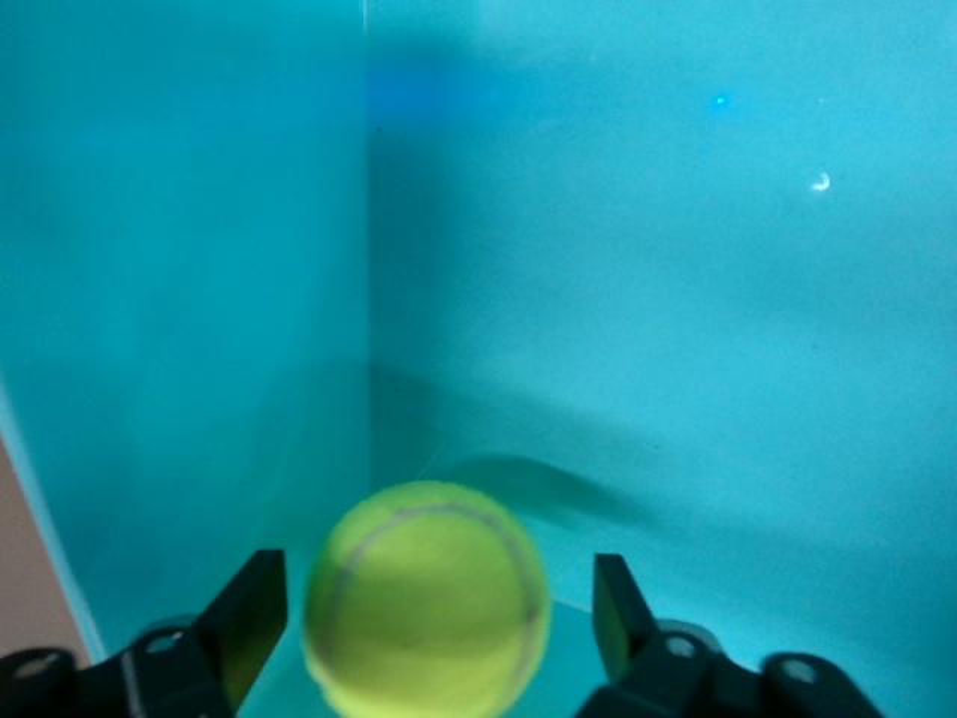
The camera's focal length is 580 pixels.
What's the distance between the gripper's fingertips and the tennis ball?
Around 2.6 cm.

